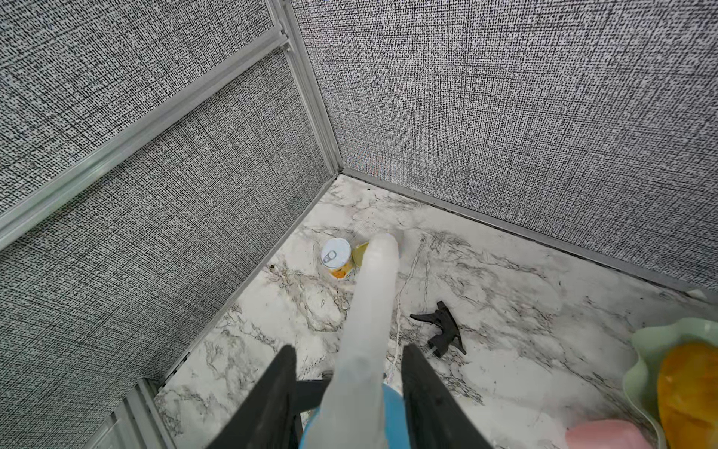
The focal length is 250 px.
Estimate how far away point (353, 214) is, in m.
0.717
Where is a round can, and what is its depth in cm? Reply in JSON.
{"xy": [335, 256], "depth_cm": 57.3}
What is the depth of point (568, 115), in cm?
38.1
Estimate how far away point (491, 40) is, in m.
0.376
